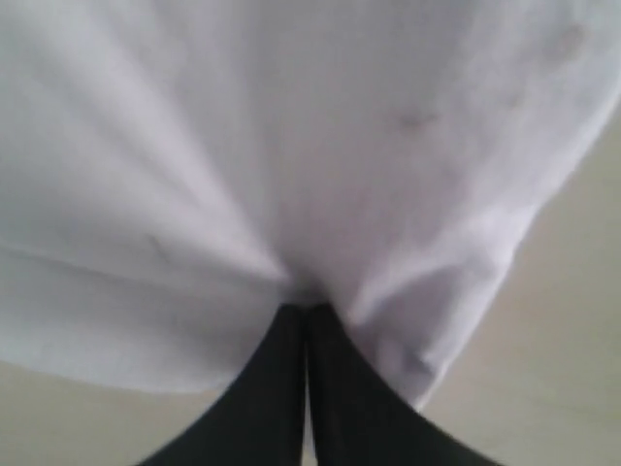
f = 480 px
Tell me the distance from the camera to pixel <414, 397>. Answer in centimeters. Answer in a sentence. Along the camera's viewing axis, pixel <414, 397> is 14 cm out.
Can you tell how much farther the camera is from pixel <150, 440> than from pixel <84, 245> (centimeters)? Answer in a sentence. The extra depth of pixel <150, 440> over pixel <84, 245> is 5 cm.
Could you estimate how far pixel <113, 255> is from the camera (centimeters)? Answer in a sentence. The distance from the camera to pixel <113, 255> is 12 cm.
whats closer to the camera pixel <215, 242> or pixel <271, 40>
Answer in a sentence. Between pixel <271, 40> and pixel <215, 242>, the nearer to the camera turns out to be pixel <271, 40>.
